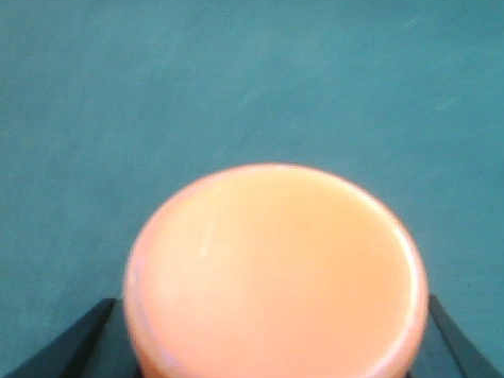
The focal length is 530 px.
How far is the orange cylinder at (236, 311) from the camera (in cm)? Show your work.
True size ≈ 4.4 cm
Opposite edges: (126, 311), (426, 311)
Apparent size = 426 − 126 = 300 px
Distance = focal length × true size / apparent size = 530 × 4.4 / 300 = 7.8 cm
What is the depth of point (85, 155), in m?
0.364
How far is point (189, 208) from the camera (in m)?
0.091
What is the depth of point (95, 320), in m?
0.096
